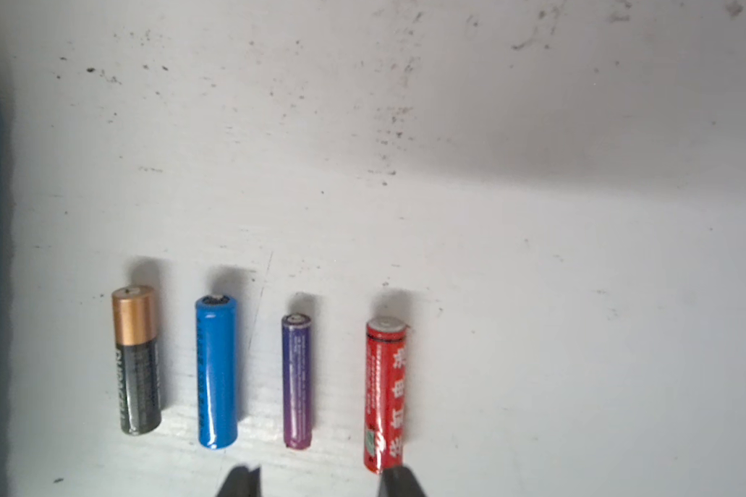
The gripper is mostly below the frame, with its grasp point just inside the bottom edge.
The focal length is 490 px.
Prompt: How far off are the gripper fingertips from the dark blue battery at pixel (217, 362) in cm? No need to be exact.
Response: 7

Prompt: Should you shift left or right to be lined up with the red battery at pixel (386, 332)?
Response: right

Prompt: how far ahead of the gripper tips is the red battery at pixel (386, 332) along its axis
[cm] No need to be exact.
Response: 6

